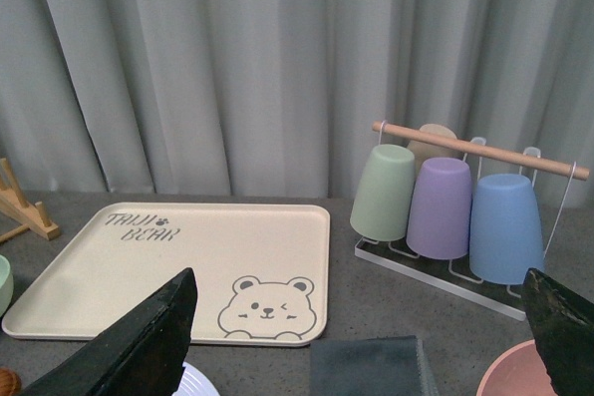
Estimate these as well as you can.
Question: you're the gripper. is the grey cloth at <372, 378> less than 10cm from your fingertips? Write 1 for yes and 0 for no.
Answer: 0

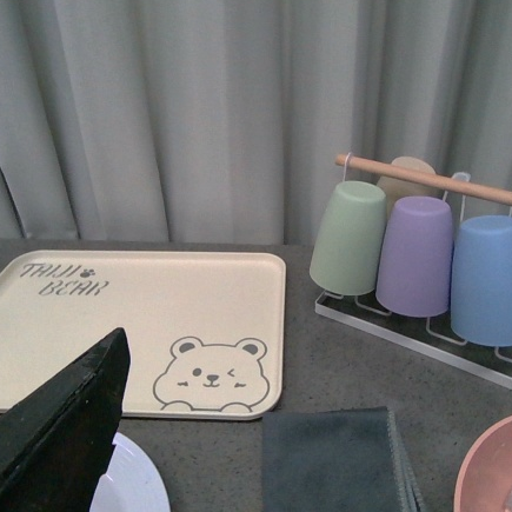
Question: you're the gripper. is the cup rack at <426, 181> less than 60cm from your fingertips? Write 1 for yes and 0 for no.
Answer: 1

